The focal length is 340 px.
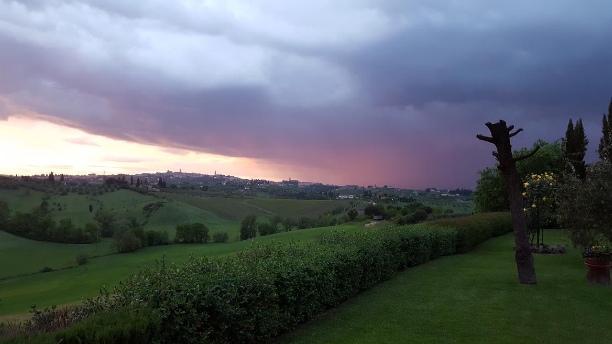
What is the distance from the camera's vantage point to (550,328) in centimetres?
573

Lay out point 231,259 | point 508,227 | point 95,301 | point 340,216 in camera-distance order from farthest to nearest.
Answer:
point 340,216 → point 508,227 → point 231,259 → point 95,301

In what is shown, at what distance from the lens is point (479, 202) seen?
100 feet

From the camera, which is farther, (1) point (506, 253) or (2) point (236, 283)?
(1) point (506, 253)

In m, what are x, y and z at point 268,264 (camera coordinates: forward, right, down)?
(5.61, -0.61, 1.52)

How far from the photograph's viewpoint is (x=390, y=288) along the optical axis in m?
8.76

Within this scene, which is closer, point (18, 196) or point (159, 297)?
point (159, 297)

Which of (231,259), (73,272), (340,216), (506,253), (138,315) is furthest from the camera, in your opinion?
(340,216)

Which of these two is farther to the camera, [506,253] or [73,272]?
[73,272]

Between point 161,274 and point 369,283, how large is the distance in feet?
18.7

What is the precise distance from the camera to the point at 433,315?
21.1 ft

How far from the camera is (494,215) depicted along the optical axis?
20.8m

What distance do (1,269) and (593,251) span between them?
2554 inches

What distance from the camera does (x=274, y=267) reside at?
5.60 metres

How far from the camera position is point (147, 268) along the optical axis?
466 cm

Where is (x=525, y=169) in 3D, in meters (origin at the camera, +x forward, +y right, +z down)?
(29.39, 18.86, -0.23)

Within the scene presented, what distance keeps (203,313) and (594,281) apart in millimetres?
9893

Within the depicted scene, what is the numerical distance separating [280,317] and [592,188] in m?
8.28

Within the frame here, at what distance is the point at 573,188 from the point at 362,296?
6493mm

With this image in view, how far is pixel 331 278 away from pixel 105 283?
35734 millimetres

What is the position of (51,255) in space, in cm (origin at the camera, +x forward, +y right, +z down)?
(5556, -4124, 1354)

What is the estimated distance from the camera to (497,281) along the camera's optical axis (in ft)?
30.0

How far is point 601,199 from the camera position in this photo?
820 cm
